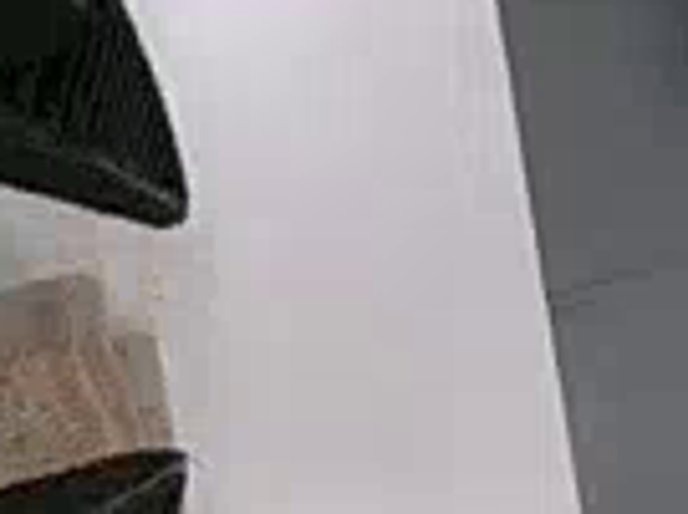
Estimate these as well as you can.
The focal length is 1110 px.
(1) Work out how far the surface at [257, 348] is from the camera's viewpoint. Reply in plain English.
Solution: The distance from the camera to the surface at [257, 348] is 28.8 cm.
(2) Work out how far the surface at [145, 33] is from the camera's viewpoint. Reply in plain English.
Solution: The distance from the camera to the surface at [145, 33] is 27.4 cm.
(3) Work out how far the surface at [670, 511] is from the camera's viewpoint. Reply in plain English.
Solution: The distance from the camera to the surface at [670, 511] is 167.6 cm.
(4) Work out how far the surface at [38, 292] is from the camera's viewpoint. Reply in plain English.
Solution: The distance from the camera to the surface at [38, 292] is 25.9 cm.
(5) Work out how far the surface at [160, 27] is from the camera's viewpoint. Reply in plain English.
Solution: The distance from the camera to the surface at [160, 27] is 27.7 cm.
